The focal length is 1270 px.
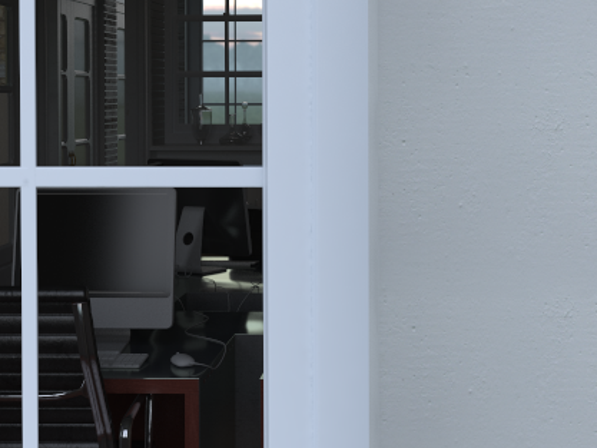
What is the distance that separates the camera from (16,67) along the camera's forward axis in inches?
274

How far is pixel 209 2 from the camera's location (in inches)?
290

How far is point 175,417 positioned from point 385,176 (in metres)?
3.13

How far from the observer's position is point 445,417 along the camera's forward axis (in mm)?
1543

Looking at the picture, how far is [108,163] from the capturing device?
873 centimetres

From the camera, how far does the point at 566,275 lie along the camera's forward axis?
1510mm

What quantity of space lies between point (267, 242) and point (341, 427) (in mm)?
219

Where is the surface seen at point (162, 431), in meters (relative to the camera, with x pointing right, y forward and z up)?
(-0.47, 4.53, -0.72)

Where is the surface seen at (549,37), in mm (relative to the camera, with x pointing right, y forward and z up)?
(298, 1482, 221)

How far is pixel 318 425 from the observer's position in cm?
142

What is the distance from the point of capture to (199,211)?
546 cm

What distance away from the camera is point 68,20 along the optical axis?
7.88 m

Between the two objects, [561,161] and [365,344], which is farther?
[561,161]

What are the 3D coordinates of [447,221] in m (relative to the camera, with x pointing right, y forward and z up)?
(0.18, 1.52, 0.00)

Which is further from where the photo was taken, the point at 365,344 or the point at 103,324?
the point at 103,324

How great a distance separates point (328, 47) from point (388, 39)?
0.15 metres

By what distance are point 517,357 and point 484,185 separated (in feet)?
0.69

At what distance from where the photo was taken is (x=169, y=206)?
383 cm

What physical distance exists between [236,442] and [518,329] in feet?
8.85

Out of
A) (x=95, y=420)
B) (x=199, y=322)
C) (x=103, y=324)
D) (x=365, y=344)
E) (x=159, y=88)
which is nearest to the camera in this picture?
(x=365, y=344)

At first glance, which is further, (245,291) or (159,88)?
(159,88)

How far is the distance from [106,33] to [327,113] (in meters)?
7.45

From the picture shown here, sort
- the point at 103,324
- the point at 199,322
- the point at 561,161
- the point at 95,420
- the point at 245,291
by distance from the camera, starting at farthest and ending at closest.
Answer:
1. the point at 245,291
2. the point at 199,322
3. the point at 103,324
4. the point at 95,420
5. the point at 561,161
